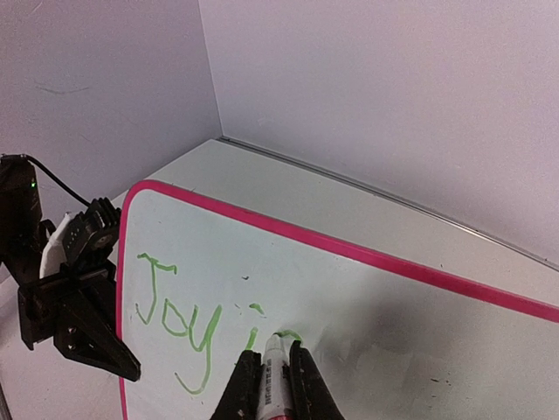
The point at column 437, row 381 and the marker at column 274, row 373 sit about 86 mm from each other.
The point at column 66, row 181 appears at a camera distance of 546 mm.
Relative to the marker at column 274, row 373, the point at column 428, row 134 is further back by 372 mm.
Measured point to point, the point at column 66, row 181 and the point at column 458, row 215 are 792 mm apart.
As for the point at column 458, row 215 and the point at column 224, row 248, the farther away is the point at column 458, row 215.
